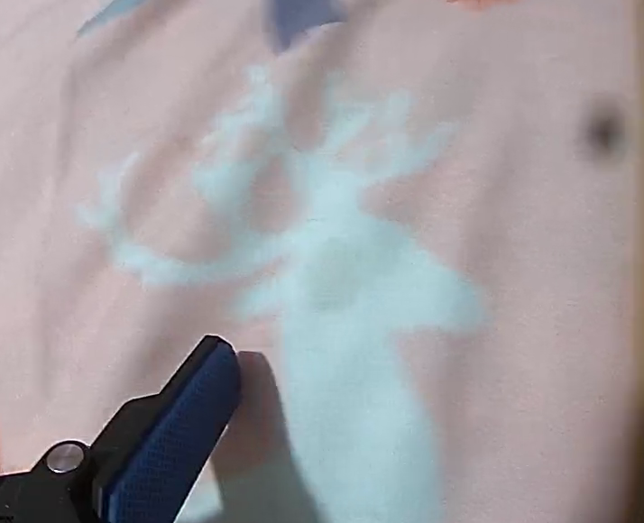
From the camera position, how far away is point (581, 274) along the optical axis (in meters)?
0.113

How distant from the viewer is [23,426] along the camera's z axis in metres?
0.128

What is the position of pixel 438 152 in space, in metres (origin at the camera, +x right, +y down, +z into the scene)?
(0.029, -0.027, 0.133)

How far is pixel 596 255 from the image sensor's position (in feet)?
0.373

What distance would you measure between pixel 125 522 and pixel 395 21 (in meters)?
0.146

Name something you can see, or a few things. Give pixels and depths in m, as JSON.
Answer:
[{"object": "cloth", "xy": [13, 158], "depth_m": 0.166}]

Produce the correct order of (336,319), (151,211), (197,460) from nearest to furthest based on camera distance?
(197,460) → (336,319) → (151,211)

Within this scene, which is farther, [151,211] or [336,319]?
[151,211]

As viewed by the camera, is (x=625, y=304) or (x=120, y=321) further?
(x=120, y=321)

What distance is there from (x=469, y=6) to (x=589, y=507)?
14.2 centimetres

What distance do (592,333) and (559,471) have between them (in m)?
0.031

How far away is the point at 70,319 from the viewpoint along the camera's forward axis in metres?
0.136

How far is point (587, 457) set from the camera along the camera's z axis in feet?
0.322

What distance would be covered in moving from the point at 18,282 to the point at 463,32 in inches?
5.89

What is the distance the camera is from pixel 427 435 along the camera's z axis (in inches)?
4.26

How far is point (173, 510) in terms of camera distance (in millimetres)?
90

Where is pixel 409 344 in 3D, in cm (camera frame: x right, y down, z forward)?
(1.8, 1.8, 11.6)

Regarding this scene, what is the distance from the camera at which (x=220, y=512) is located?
111 mm
